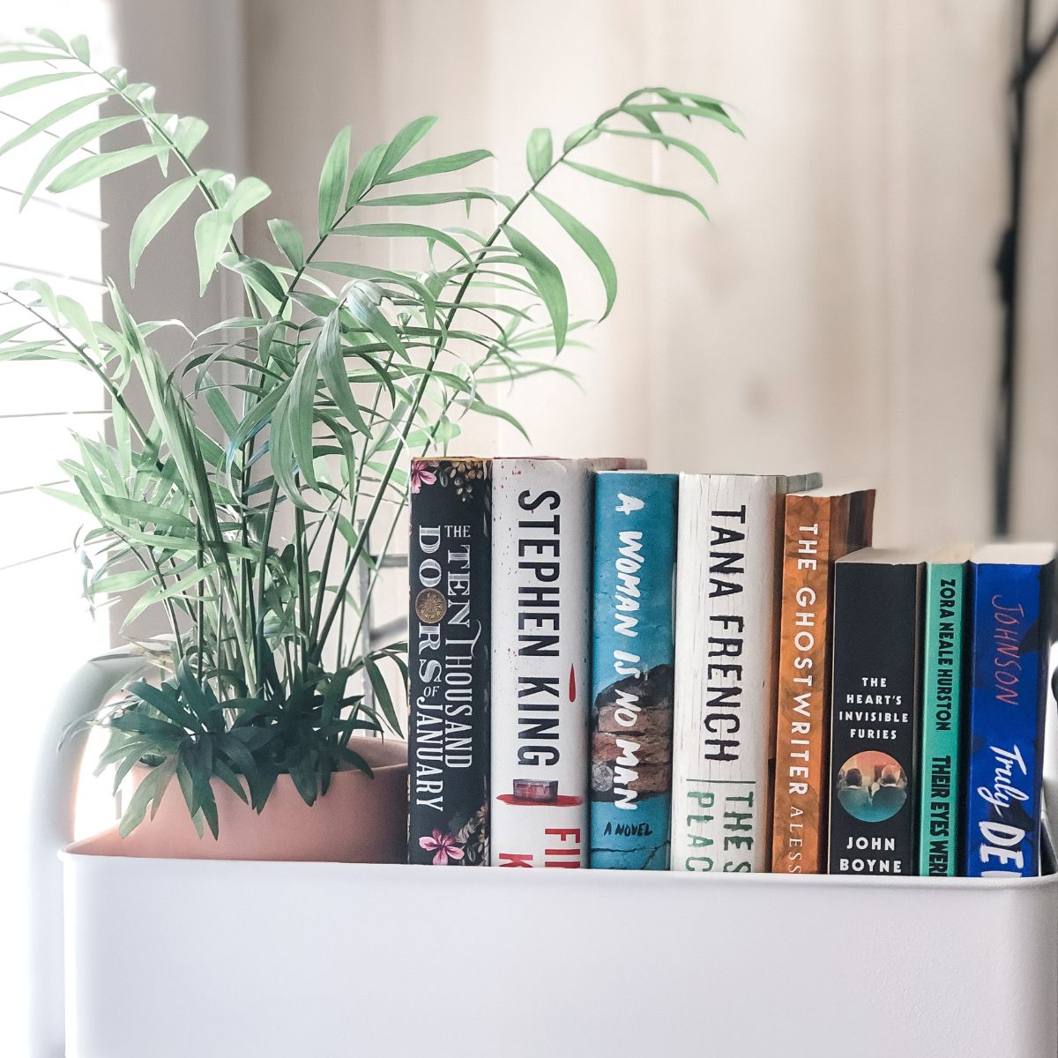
[request] Say the depth of the spot at x=474, y=579. [mm] Tell me briefly.
[reply] Measured from the camera, the spot at x=474, y=579 is 691 millimetres away.
[request] quick q: the teal book spine at x=631, y=667 under 400 millimetres from the cam? Yes or no?
[reply] no
[request] Please tell me the depth of the black book spine at x=449, y=662 as seen from the camera. [mm] Tell me briefly.
[reply] Along the camera's viewing axis, the black book spine at x=449, y=662 is 693 millimetres out.
